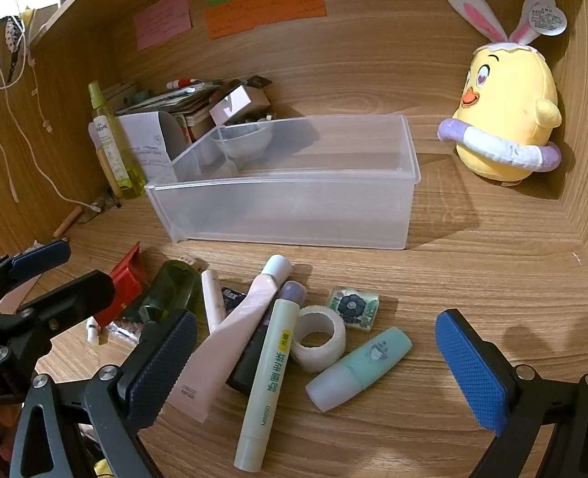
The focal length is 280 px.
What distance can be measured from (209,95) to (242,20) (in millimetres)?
139

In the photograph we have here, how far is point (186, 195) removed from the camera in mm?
252

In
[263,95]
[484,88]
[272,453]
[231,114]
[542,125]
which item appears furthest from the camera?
[263,95]

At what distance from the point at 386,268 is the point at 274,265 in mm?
91

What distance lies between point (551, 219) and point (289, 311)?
0.297 m

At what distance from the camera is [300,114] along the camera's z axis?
1.438 ft

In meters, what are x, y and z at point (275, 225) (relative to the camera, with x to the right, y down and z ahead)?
(-0.017, -0.012, 0.254)

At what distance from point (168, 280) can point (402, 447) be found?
0.199m

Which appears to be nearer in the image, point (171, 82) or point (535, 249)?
point (535, 249)

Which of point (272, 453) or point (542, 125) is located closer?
point (272, 453)

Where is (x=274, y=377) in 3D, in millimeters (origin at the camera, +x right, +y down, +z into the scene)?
(-12, 76, 143)

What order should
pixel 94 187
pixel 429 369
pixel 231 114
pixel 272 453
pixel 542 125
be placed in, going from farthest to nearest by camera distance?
pixel 94 187 > pixel 231 114 > pixel 542 125 > pixel 429 369 > pixel 272 453

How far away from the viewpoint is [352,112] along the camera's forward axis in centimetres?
40.8

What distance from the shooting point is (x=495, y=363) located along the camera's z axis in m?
0.061

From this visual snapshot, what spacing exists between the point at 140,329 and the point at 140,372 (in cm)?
15.9

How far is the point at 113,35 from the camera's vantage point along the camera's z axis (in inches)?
15.71

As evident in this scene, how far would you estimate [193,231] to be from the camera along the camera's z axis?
0.955ft

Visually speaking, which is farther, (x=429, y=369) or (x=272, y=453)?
(x=429, y=369)

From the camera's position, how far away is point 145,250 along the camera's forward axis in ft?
1.014

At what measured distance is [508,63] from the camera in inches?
7.36

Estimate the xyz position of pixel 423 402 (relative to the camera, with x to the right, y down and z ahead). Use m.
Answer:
(0.075, 0.099, 0.135)

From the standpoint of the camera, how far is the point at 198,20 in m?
0.361

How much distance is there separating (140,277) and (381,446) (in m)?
0.210
